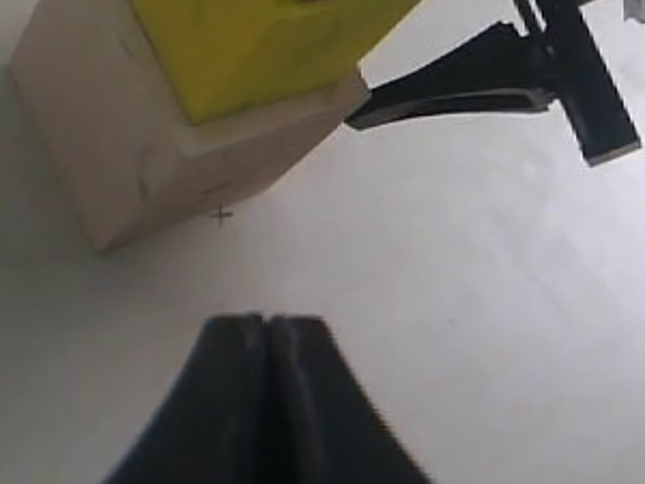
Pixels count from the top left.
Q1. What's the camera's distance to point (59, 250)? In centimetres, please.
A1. 36.5cm

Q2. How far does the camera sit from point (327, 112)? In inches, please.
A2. 13.4in

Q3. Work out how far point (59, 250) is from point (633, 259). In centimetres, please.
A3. 27.1cm

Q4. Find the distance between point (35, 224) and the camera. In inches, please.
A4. 14.3in

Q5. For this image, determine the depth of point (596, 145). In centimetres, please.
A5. 32.6cm

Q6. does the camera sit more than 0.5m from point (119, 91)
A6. no

